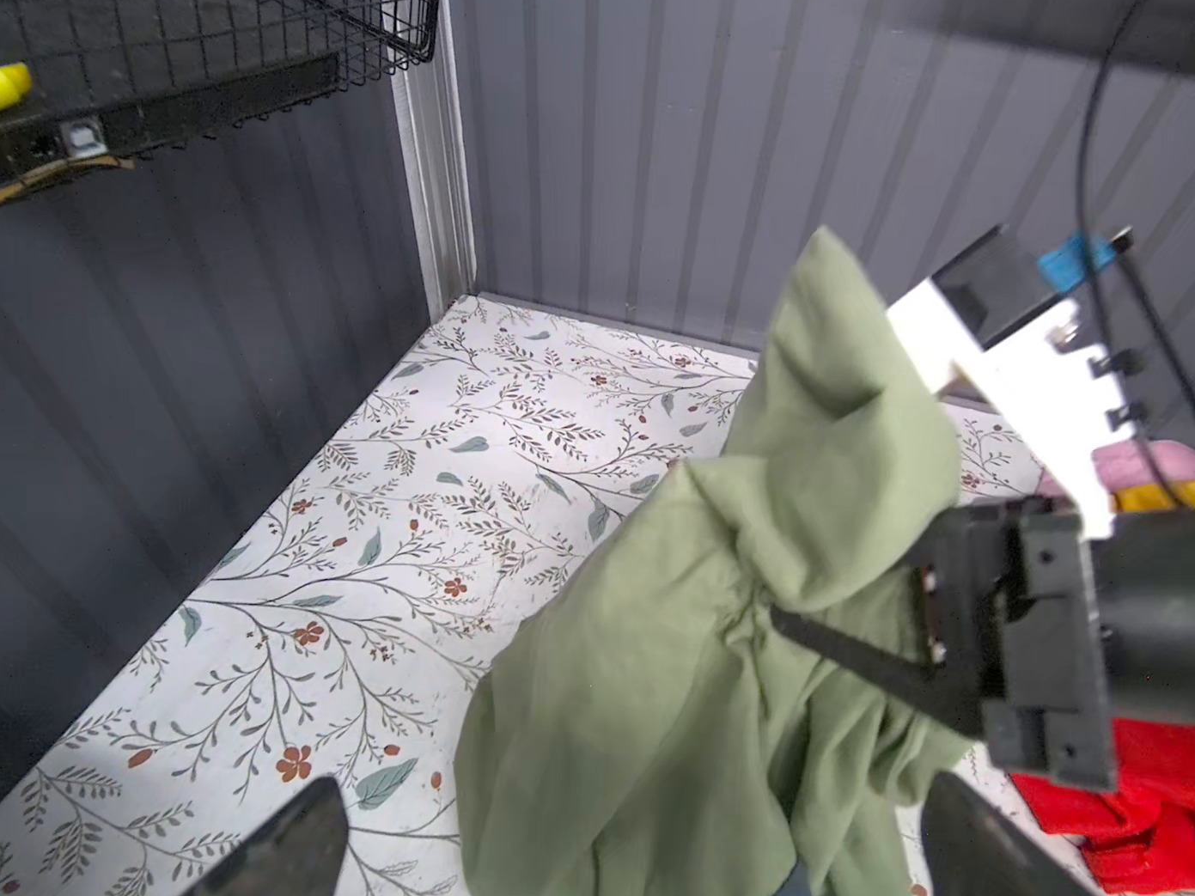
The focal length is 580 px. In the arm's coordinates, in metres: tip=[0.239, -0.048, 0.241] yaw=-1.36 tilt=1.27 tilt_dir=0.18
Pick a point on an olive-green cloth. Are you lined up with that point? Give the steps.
Olive-green cloth: at (673, 758)
Spot straight below the gripper: below the image
Error right in the image ~ 0.027 m
Error up in the image ~ 0.056 m
Image right, in the arm's axes = (cos(yaw), sin(yaw)) = (cos(-1.36), sin(-1.36)) = (0.209, -0.978)
Image up, in the arm's axes = (-sin(yaw), cos(yaw)) = (0.978, 0.209)
Move = error right * image right + error up * image up = 0.027 * (0.209, -0.978) + 0.056 * (0.978, 0.209) = (0.060, -0.015) m
New position = tip + move = (0.239, -0.048) + (0.060, -0.015) = (0.299, -0.063) m
Length of the move = sqrt(0.060**2 + (-0.015)**2) = 0.062 m
Lined up (within 0.02 m)? 0.062 >= 0.02, so no
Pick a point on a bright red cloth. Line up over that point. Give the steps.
Bright red cloth: at (1167, 837)
Spot straight below the gripper: below the image
Error right in the image ~ 0.297 m
Error up in the image ~ 0.058 m
Image right, in the arm's axes = (cos(yaw), sin(yaw)) = (cos(-1.36), sin(-1.36)) = (0.209, -0.978)
Image up, in the arm's axes = (-sin(yaw), cos(yaw)) = (0.978, 0.209)
Move = error right * image right + error up * image up = 0.297 * (0.209, -0.978) + 0.058 * (0.978, 0.209) = (0.119, -0.278) m
New position = tip + move = (0.239, -0.048) + (0.119, -0.278) = (0.358, -0.326) m
Length of the move = sqrt(0.119**2 + (-0.278)**2) = 0.302 m
Already lined up (within 0.02 m)? 0.302 >= 0.02, so no
